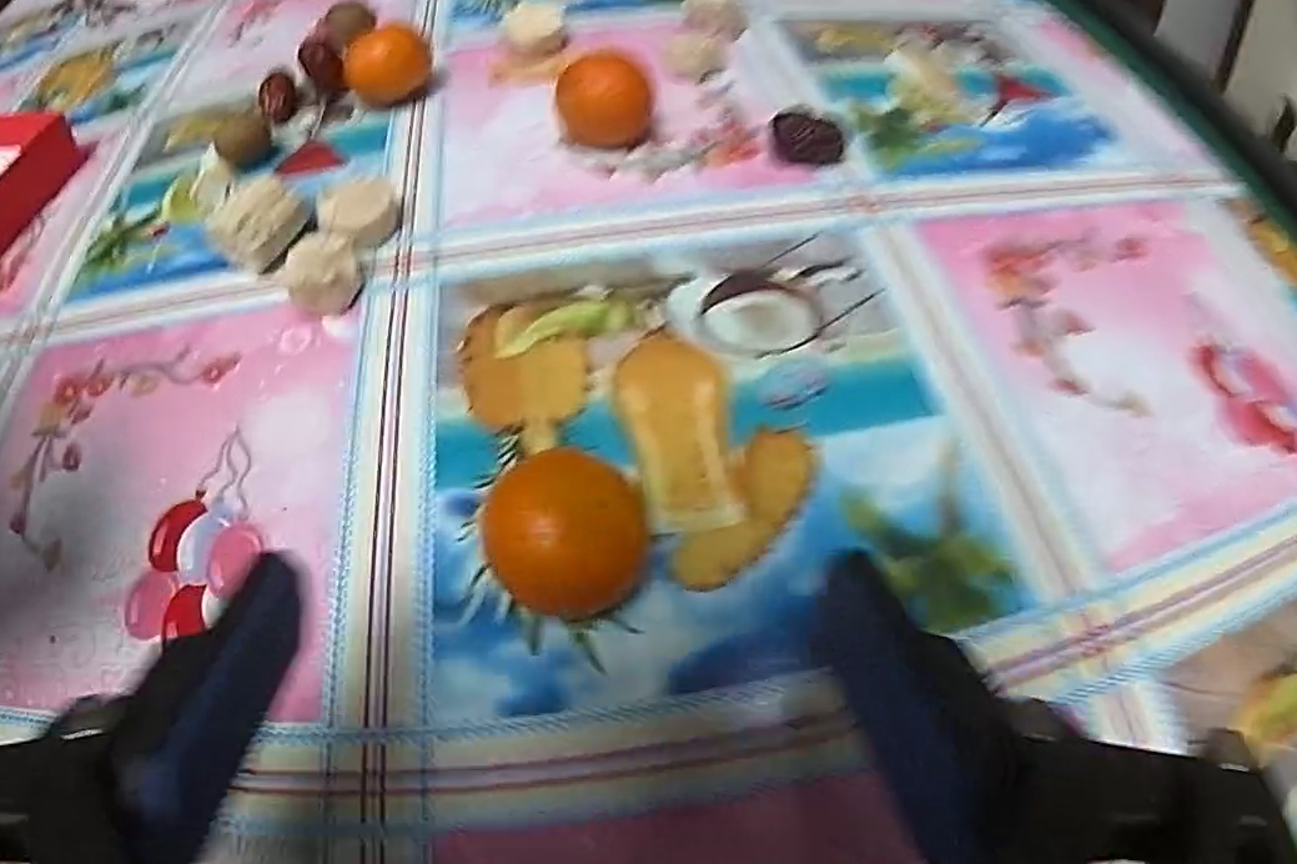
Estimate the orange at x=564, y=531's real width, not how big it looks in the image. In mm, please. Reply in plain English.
Approximately 29mm.
